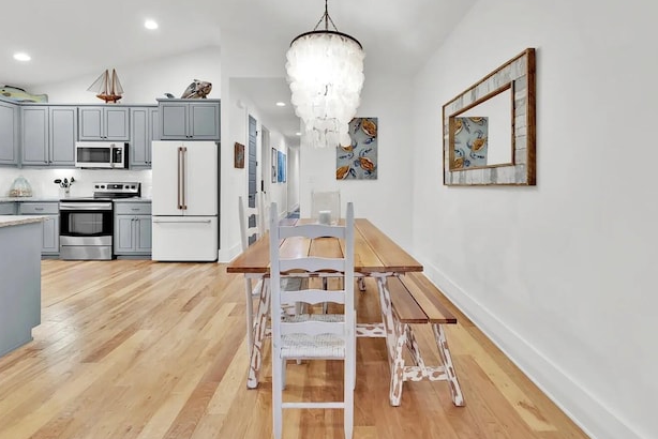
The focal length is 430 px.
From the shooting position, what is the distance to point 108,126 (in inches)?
243

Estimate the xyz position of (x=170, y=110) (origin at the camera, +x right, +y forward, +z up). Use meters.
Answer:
(-2.19, 5.91, 1.51)

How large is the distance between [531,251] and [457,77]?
7.06ft

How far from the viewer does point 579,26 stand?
1973 mm

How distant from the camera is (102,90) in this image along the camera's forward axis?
20.7 feet

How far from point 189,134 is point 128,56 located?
1.46 meters

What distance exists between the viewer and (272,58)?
534 centimetres

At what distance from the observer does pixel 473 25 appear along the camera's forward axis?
11.6 feet

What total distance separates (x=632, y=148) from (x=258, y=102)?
5881 mm

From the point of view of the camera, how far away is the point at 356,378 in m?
2.35

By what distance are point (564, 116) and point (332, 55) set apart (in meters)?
1.71

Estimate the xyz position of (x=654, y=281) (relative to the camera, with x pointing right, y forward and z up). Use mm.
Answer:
(1143, 1489, -217)

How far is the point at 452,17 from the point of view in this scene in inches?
153

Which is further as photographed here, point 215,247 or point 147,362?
point 215,247

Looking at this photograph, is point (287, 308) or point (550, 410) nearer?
point (550, 410)

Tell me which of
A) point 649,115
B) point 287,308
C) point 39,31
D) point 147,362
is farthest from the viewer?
point 39,31

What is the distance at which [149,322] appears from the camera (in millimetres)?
3303

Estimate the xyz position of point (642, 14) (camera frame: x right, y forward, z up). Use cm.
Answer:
(115, 155, 75)

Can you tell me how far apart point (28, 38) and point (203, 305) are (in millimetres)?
4074

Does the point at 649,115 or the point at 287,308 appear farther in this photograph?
the point at 287,308

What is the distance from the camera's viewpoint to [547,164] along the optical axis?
2284mm

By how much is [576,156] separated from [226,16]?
428 centimetres

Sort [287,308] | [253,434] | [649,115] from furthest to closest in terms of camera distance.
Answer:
[287,308] > [253,434] > [649,115]
